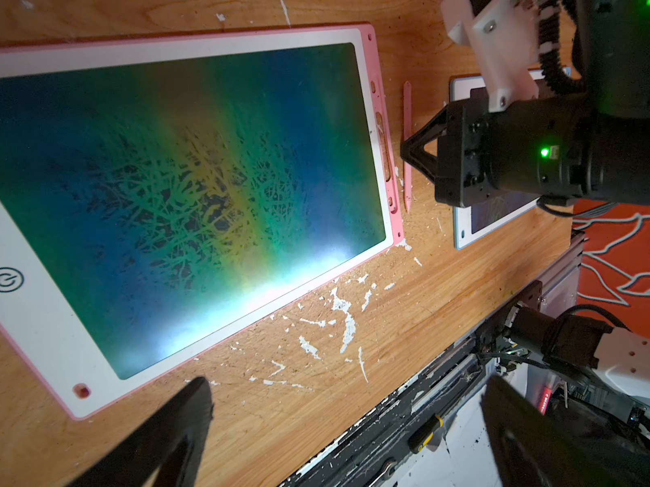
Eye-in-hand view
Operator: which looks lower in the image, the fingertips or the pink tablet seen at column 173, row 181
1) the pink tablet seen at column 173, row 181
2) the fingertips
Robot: 2
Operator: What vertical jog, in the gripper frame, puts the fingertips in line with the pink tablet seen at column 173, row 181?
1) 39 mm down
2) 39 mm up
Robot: 2
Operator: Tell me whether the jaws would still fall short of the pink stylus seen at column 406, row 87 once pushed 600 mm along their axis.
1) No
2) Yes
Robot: 1
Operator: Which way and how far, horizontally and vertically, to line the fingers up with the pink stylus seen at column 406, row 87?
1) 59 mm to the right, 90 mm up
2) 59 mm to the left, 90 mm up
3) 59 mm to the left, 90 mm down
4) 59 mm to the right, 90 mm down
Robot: 1
